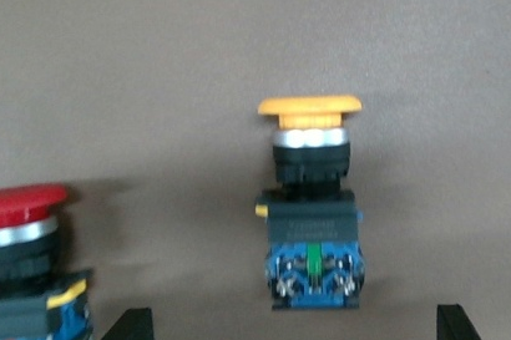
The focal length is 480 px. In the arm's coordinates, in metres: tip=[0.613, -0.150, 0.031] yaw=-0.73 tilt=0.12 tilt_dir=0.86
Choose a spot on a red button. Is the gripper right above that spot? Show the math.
Red button: at (6, 207)
Going straight down, the gripper lands at: (297, 300)
Gap right in the image ≈ -0.106 m
Gap up in the image ≈ 0.036 m
Image right, in the arm's axes = (cos(yaw), sin(yaw)) = (cos(-0.73), sin(-0.73)) = (0.745, -0.667)
Image up, in the arm's axes = (-sin(yaw), cos(yaw)) = (0.667, 0.745)
Move = gap right × image right + gap up × image up = -0.106 × (0.745, -0.667) + 0.036 × (0.667, 0.745) = (-0.055, 0.098) m
New position = tip + move = (0.613, -0.150) + (-0.055, 0.098) = (0.558, -0.052) m
Length of the move = √((-0.055)² + 0.098²) = 0.112 m
Lined up (within 0.02 m)? 0.112 ≥ 0.02, so no
